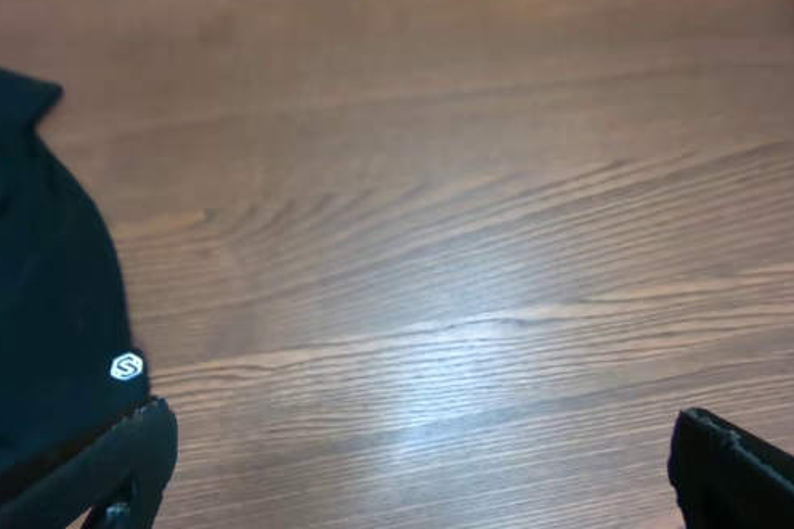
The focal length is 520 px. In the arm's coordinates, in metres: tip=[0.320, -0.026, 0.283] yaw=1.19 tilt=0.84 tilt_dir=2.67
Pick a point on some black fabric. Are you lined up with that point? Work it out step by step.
Black fabric: at (20, 321)
Where the gripper would land, going straight down: (381, 442)
Offset right in the picture ~ -0.262 m
Offset up in the picture ~ 0.077 m
Picture right, in the arm's axes = (cos(yaw), sin(yaw)) = (cos(1.19), sin(1.19)) = (0.372, 0.928)
Picture up, in the arm's axes = (-sin(yaw), cos(yaw)) = (-0.928, 0.372)
Move = offset right * picture right + offset up * picture up = -0.262 * (0.372, 0.928) + 0.077 * (-0.928, 0.372) = (-0.169, -0.214) m
Target = tip + move = (0.320, -0.026) + (-0.169, -0.214) = (0.151, -0.240) m
Distance to move = sqrt((-0.169)**2 + (-0.214)**2) = 0.273 m
Lined up (within 0.02 m)? 0.273 >= 0.02, so no
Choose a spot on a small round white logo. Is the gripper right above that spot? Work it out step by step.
Small round white logo: at (127, 366)
Where the gripper would land, going straight down: (381, 442)
Offset right in the picture ~ -0.180 m
Offset up in the picture ~ 0.048 m
Picture right, in the arm's axes = (cos(yaw), sin(yaw)) = (cos(1.19), sin(1.19)) = (0.372, 0.928)
Picture up, in the arm's axes = (-sin(yaw), cos(yaw)) = (-0.928, 0.372)
Move = offset right * picture right + offset up * picture up = -0.180 * (0.372, 0.928) + 0.048 * (-0.928, 0.372) = (-0.112, -0.149) m
Target = tip + move = (0.320, -0.026) + (-0.112, -0.149) = (0.208, -0.175) m
Distance to move = sqrt((-0.112)**2 + (-0.149)**2) = 0.186 m
Lined up (within 0.02 m)? 0.186 >= 0.02, so no
